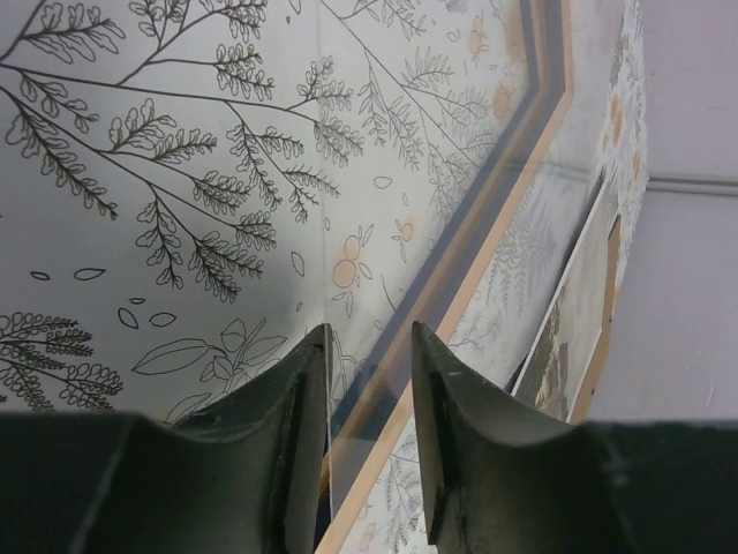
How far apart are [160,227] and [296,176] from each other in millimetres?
46

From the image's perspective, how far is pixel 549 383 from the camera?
1.488 ft

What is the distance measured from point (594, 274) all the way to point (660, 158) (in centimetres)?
38.3

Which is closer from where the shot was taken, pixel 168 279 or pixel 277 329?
pixel 168 279

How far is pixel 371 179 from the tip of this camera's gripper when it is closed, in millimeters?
60

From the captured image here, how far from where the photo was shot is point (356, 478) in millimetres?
166

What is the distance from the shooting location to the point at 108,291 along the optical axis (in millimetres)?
101

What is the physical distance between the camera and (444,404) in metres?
0.083

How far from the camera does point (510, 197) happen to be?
0.240 m

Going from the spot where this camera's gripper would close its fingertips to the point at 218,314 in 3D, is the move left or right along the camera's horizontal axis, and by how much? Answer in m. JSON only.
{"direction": "left", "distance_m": 0.042}

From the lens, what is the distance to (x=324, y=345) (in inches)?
4.83

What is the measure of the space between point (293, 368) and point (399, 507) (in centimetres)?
17.7

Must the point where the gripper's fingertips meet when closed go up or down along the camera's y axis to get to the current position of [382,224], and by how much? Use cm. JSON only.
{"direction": "up", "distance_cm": 4.1}

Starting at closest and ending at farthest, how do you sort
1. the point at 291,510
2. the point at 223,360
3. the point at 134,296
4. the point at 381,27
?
the point at 291,510 < the point at 134,296 < the point at 223,360 < the point at 381,27

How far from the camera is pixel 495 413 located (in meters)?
0.077

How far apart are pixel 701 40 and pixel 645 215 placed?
37.9 cm

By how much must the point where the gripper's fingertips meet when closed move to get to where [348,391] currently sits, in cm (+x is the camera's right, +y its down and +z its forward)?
(-0.9, 2.6, 3.4)

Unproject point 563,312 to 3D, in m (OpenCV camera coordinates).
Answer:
(0.187, 0.034, 0.449)

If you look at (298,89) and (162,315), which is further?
(298,89)

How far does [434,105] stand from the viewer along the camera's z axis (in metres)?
0.194

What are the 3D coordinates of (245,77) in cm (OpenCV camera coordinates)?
(-3.5, -5.3, 11.8)

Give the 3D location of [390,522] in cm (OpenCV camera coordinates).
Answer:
(0.8, 12.9, 23.8)

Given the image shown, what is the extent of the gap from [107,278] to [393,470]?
0.579 ft

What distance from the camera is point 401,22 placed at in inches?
6.53

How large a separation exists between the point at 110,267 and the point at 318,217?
0.067 meters

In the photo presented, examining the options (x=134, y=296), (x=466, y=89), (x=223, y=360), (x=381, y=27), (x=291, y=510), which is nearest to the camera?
(x=291, y=510)

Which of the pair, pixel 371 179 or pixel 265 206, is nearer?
pixel 265 206
